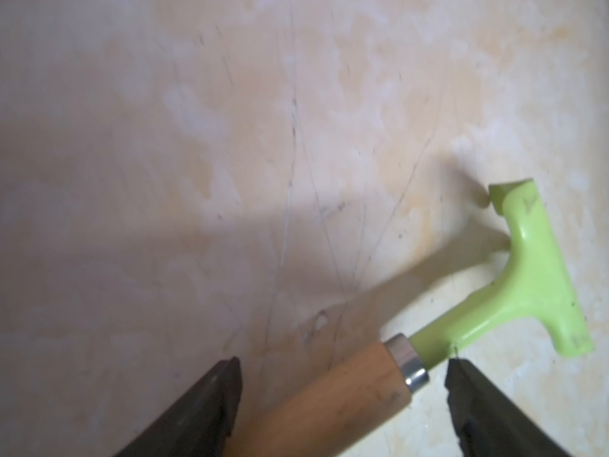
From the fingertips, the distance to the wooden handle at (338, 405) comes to 0.9 centimetres.
